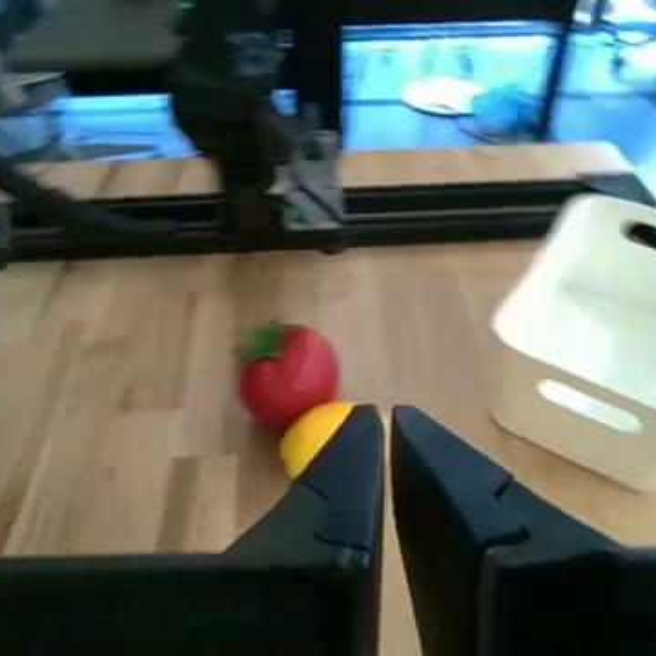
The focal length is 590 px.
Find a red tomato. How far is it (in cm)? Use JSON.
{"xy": [288, 381], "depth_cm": 36.0}
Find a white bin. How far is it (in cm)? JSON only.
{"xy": [622, 317], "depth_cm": 46.6}
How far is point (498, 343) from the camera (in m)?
0.35
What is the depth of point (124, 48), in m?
0.75
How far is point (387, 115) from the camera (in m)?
2.57
